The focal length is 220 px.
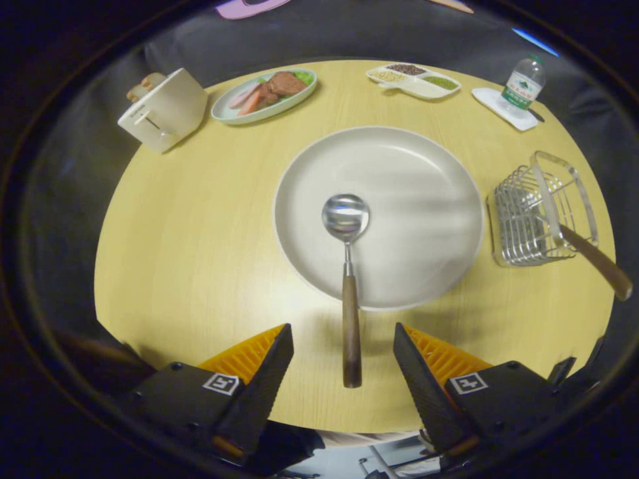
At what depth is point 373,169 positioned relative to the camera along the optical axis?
23.7 cm

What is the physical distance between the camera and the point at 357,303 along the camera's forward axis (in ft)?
0.554

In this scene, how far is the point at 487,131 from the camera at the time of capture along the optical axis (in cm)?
23.5

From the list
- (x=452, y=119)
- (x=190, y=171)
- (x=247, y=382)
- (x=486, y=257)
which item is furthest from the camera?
(x=190, y=171)

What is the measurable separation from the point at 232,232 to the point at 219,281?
0.233ft

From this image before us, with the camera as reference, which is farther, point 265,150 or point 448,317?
point 265,150

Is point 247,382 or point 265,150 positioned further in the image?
point 265,150

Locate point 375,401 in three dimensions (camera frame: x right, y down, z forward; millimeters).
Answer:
(52, 200, 166)

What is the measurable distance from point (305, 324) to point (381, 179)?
0.653 feet

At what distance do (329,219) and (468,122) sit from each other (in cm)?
30.8

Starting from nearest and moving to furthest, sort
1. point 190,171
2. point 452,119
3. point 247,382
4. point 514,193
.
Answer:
point 247,382 < point 514,193 < point 452,119 < point 190,171

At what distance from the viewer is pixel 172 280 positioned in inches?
10.48

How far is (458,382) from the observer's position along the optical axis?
57 millimetres

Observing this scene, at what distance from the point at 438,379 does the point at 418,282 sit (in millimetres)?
128

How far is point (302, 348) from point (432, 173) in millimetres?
268

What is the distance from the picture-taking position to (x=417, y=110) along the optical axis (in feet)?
0.892

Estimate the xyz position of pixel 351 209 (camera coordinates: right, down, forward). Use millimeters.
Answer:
(31, -34, 216)

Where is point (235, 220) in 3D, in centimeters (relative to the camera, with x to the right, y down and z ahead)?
(-10.9, -2.8, 26.6)

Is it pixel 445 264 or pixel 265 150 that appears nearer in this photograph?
pixel 445 264

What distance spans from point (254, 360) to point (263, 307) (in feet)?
0.435

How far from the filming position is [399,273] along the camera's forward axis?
0.647ft

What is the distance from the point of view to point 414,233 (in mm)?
208

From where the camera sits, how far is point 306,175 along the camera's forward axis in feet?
0.801
